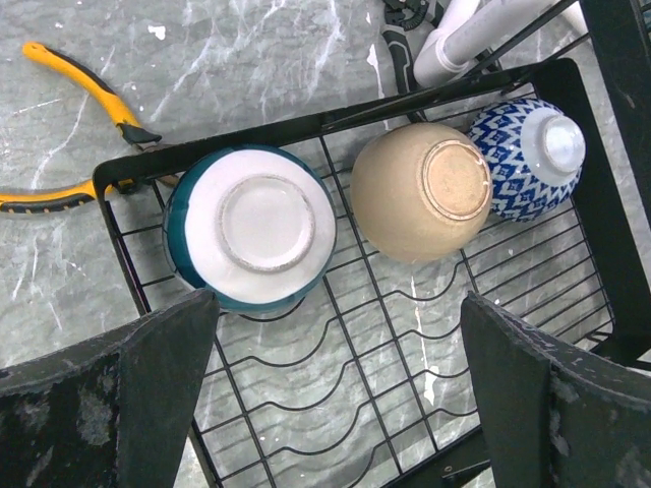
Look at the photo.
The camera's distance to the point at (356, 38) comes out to 39.2 centimeters.
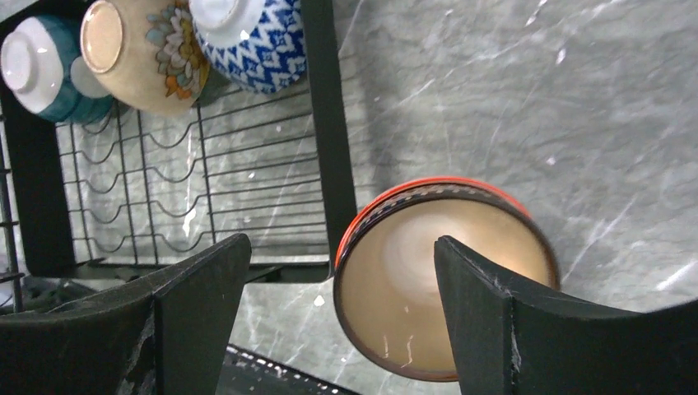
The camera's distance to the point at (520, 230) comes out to 16.9 centimeters.
